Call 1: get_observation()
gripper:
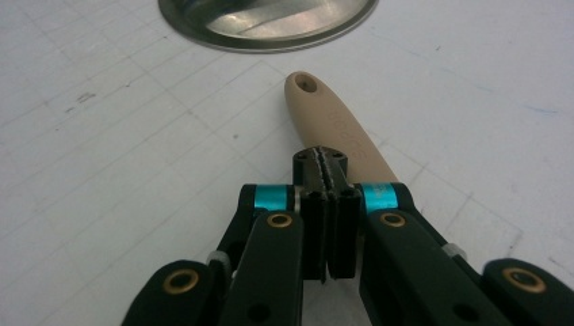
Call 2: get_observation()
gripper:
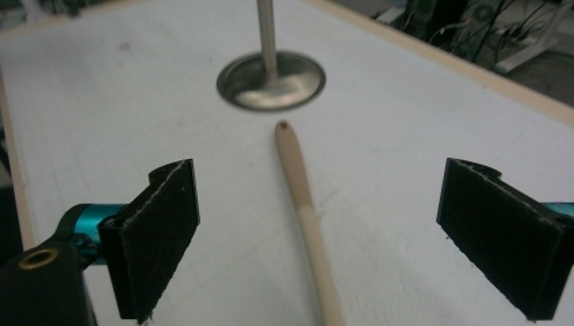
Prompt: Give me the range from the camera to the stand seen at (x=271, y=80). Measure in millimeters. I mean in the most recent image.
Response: 385 millimetres

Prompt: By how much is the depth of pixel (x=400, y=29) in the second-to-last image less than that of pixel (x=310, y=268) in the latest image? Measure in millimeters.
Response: 54 millimetres

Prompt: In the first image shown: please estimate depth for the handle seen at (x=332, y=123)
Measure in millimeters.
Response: 103 millimetres

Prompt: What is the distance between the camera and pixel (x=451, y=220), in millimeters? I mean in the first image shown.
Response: 107 millimetres

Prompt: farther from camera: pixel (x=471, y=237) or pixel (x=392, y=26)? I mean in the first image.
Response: pixel (x=392, y=26)

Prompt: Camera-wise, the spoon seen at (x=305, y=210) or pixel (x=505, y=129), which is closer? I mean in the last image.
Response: the spoon seen at (x=305, y=210)

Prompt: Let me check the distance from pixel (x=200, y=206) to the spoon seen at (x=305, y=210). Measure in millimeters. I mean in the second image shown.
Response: 96 millimetres

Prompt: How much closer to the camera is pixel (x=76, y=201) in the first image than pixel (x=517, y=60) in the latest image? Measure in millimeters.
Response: 1321 millimetres

